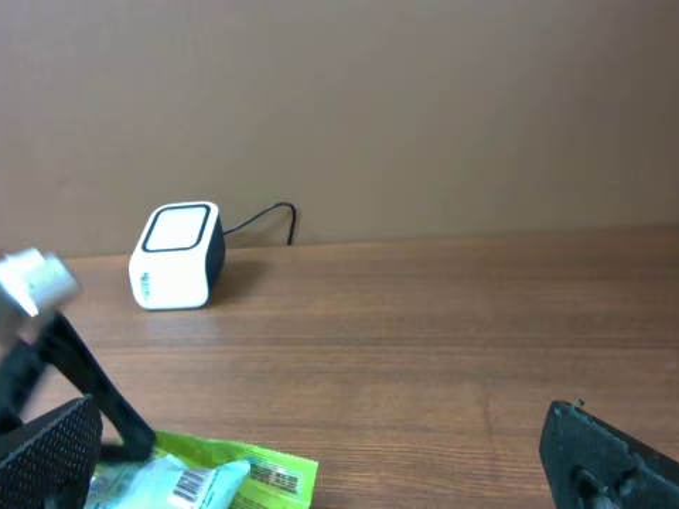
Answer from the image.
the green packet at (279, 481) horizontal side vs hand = left
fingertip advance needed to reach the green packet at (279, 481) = 0.12 meters
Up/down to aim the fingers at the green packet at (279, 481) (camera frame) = down
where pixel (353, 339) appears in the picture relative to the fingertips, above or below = above
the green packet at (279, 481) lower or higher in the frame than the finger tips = lower
